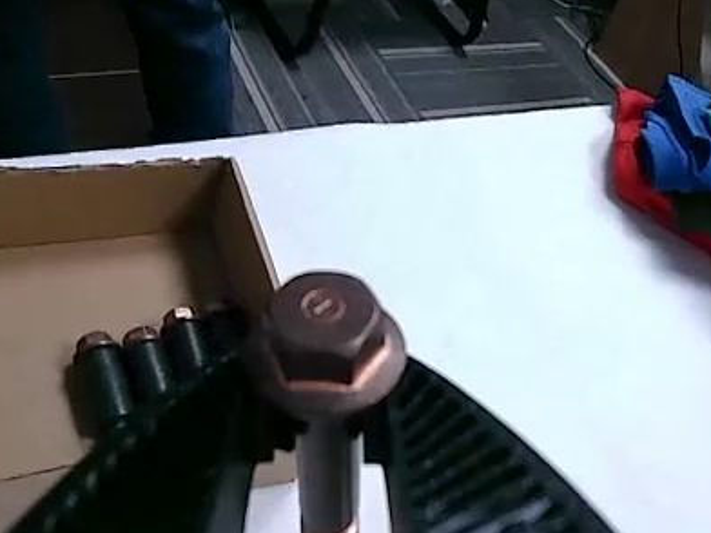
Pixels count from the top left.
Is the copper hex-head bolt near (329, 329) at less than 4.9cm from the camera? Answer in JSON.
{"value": false}
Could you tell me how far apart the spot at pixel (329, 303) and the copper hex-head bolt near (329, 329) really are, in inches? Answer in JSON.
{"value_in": 0.2}
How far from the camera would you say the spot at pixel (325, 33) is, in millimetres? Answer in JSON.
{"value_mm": 1887}
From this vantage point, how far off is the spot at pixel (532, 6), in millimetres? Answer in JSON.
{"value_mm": 2201}
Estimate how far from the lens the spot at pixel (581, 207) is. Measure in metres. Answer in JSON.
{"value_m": 0.522}
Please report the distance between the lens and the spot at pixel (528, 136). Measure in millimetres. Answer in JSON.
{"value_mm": 561}
